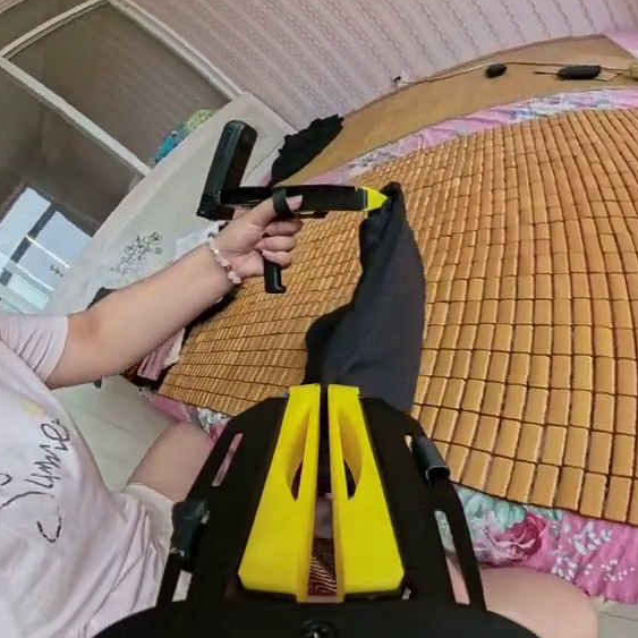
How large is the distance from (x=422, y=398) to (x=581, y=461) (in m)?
0.20

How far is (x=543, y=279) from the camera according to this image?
365 mm

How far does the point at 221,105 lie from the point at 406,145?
5.034 feet

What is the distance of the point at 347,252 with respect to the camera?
2.411 ft

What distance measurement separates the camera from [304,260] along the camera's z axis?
2.782 feet

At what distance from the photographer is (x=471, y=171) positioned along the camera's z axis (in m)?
0.62

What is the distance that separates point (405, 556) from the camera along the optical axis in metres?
0.05

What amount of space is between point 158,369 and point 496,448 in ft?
3.45

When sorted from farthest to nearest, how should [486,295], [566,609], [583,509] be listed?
[486,295] > [583,509] > [566,609]

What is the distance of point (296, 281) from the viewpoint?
2.632 feet

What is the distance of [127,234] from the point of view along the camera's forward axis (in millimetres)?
1400

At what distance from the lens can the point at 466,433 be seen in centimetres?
31.4

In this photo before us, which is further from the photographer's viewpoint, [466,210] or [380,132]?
[380,132]

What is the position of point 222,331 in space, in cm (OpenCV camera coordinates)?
(-28.0, 3.0, 90.8)

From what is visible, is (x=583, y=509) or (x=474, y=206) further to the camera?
(x=474, y=206)

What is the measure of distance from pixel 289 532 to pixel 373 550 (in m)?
0.02

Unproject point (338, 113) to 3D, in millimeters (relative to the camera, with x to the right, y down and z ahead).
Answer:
(113, -1277, 1803)

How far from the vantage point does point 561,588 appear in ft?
0.52

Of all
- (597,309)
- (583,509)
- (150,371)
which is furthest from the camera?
(150,371)

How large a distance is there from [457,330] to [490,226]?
0.22 metres

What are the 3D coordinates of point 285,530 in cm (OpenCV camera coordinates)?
(-0.8, 4.6, 5.9)

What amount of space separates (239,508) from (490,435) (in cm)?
31.7

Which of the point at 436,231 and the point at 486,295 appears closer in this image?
the point at 486,295
